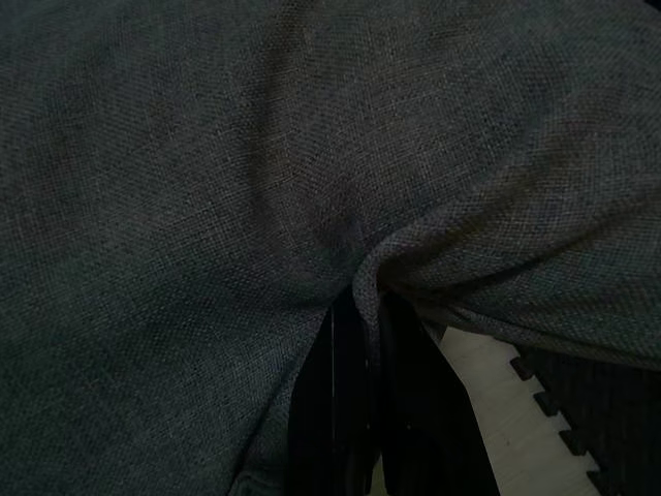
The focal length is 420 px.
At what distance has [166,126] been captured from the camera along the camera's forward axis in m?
0.09

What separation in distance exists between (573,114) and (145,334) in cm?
9.3

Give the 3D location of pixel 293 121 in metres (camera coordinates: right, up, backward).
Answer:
(-0.008, 0.026, -0.089)

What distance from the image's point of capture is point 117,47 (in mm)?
96

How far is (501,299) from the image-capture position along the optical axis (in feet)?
0.29

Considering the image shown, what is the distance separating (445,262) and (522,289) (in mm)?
18

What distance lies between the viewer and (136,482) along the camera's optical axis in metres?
0.09

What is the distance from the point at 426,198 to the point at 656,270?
45mm

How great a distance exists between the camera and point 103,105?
0.09 metres

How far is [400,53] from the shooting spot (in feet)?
0.29

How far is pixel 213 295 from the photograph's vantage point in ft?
0.28

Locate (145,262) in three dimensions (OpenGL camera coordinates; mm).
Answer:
(-36, -4, -82)

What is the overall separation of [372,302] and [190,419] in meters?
0.05

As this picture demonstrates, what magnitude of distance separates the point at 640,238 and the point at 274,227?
7.1cm

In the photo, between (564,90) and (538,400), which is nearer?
(564,90)

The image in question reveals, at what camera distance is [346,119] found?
0.09 meters

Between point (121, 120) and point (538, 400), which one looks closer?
point (121, 120)

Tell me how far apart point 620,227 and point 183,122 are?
0.09 m

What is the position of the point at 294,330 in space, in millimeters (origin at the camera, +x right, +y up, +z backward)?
(-8, -20, -93)

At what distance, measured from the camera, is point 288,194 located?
8.9cm

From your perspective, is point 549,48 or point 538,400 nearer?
point 549,48
